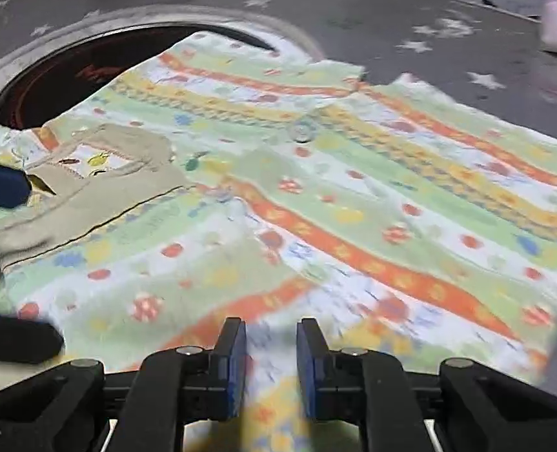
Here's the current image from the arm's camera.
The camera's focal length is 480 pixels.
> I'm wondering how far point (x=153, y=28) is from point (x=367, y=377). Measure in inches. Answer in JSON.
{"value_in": 16.8}
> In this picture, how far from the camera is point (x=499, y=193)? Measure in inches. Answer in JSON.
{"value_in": 9.6}
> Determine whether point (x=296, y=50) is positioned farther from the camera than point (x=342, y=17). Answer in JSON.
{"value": false}
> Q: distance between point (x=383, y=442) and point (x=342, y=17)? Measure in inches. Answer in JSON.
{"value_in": 17.4}
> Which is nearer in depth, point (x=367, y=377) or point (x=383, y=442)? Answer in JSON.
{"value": "point (x=383, y=442)"}
